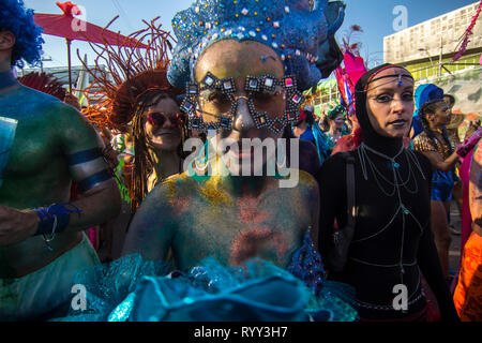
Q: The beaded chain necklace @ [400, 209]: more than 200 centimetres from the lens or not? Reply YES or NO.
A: NO.
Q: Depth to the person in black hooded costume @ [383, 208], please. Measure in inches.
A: 42.6 inches.
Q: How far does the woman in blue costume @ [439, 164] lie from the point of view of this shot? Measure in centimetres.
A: Approximately 213.9 centimetres.
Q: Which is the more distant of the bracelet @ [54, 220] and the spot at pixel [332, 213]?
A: I think the spot at pixel [332, 213].
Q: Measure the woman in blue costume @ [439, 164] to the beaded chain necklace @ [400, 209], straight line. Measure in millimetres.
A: The distance is about 1299 millimetres.
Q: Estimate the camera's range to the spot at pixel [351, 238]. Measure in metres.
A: About 1.076 metres.
